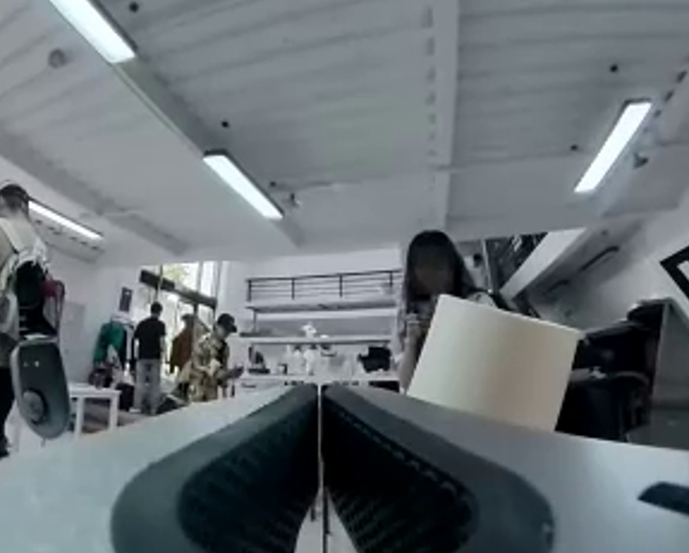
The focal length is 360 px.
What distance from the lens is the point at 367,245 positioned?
494.6cm

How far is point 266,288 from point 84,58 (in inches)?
172.08

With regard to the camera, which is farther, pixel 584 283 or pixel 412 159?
pixel 584 283

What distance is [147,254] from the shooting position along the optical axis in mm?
5341

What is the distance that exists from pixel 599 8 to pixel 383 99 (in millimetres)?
1603

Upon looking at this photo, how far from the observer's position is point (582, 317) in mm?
6507

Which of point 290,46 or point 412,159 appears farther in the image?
point 412,159

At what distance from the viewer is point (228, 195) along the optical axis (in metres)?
3.886

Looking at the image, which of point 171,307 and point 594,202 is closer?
point 594,202

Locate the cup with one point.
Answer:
[496, 365]

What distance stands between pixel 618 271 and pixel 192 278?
7343 millimetres

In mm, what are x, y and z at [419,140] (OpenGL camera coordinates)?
(680, 1186, -3001)

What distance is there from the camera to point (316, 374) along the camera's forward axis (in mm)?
4231

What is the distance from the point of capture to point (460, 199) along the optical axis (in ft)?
13.691

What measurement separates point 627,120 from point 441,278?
197.3 cm

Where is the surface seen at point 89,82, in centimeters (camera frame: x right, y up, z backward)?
(-189.7, 138.2, -205.2)

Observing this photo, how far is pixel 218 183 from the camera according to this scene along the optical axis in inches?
142.41

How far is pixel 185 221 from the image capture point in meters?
4.550
